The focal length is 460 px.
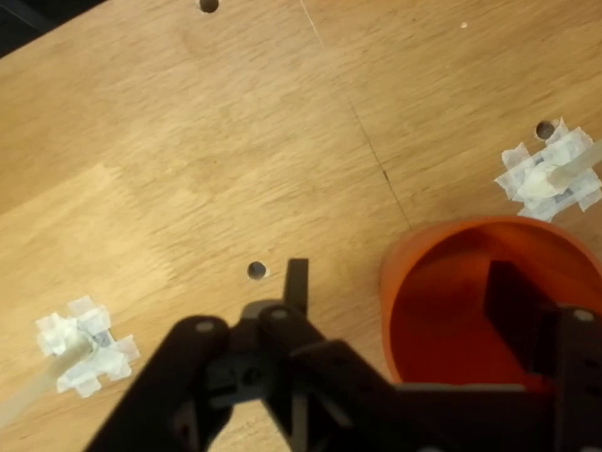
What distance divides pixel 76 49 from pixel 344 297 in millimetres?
178

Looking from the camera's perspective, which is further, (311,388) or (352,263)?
(352,263)

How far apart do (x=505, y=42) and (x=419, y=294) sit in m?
0.128

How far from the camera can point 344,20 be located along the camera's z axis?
0.218m

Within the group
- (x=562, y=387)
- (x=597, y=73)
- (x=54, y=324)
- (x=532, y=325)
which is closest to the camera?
(x=562, y=387)

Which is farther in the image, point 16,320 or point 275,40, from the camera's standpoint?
point 16,320

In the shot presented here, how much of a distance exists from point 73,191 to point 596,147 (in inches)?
9.18

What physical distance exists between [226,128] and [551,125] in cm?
15.8

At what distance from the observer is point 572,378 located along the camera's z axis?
8.8 centimetres

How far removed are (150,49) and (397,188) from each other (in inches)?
5.38

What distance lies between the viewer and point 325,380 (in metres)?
0.089

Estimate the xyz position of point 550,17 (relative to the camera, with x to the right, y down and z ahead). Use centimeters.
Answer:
(11.8, -9.8, 21.5)

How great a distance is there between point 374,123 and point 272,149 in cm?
5.1

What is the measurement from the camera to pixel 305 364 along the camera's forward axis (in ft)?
0.308

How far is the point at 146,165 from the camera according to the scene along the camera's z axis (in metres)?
0.230

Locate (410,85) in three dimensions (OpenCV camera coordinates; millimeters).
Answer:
(53, -68, 221)

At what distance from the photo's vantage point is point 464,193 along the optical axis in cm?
22.6

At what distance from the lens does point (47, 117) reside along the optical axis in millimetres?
228

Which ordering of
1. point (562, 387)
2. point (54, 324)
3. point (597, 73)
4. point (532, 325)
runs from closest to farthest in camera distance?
1. point (562, 387)
2. point (532, 325)
3. point (597, 73)
4. point (54, 324)

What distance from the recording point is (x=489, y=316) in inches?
6.43

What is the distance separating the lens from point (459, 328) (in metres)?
0.227

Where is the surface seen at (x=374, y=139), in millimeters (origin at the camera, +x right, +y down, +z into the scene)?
(36, -42, 224)
